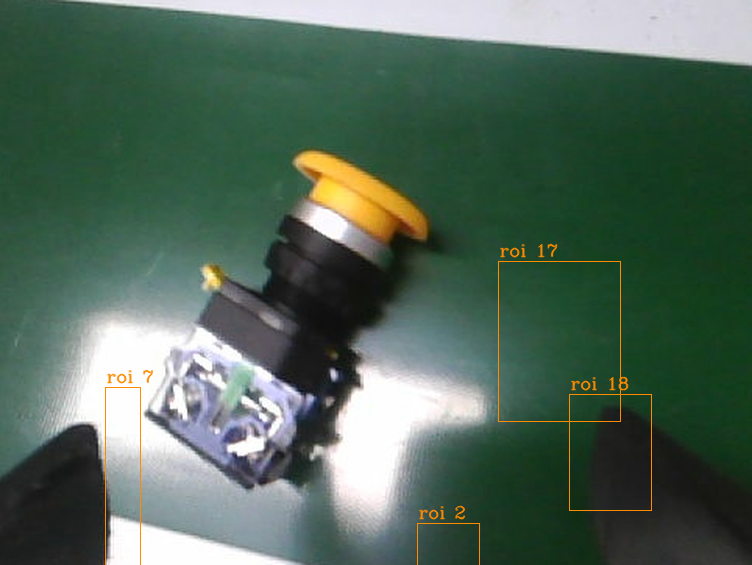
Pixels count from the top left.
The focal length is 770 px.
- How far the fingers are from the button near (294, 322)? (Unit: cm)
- ~6.6 centimetres
